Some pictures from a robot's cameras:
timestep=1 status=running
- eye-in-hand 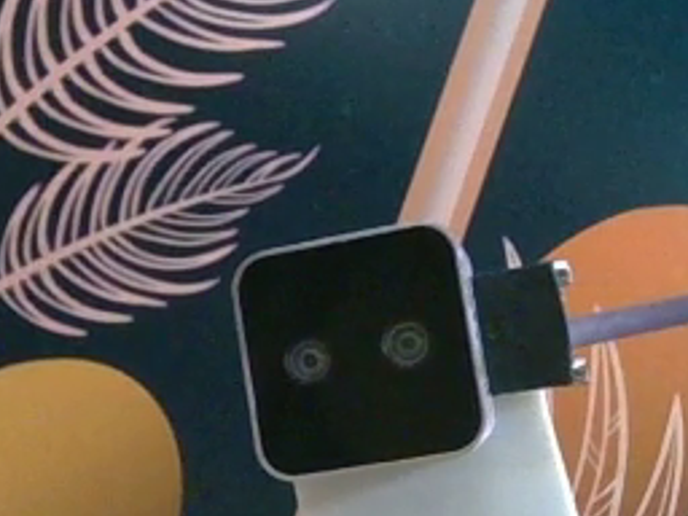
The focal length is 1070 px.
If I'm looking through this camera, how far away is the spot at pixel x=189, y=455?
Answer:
67.0 cm
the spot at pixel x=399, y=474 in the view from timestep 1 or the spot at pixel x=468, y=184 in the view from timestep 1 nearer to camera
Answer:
the spot at pixel x=399, y=474 in the view from timestep 1
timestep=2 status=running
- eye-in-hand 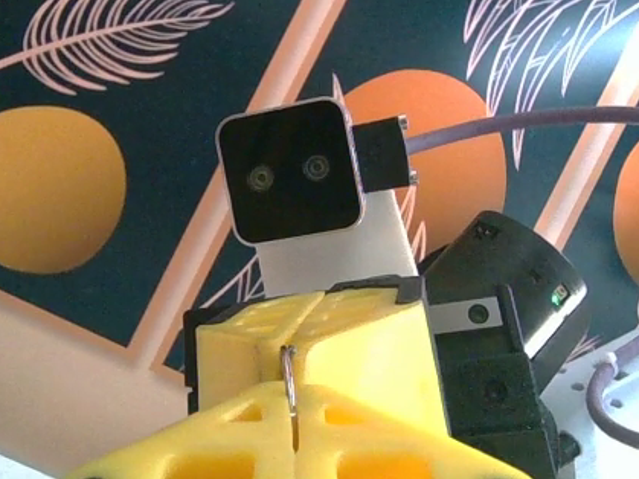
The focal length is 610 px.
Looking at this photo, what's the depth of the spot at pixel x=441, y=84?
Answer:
66.0 cm
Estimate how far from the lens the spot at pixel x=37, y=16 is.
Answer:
58.4 cm
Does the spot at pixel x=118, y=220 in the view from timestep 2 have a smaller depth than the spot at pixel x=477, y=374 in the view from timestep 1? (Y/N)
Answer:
N
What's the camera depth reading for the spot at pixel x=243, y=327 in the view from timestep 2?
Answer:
12.5 cm
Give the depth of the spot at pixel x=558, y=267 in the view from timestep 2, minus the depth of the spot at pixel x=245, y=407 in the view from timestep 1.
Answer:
-42.1 cm
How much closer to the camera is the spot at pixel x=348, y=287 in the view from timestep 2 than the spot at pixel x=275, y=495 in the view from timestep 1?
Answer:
49.7 cm
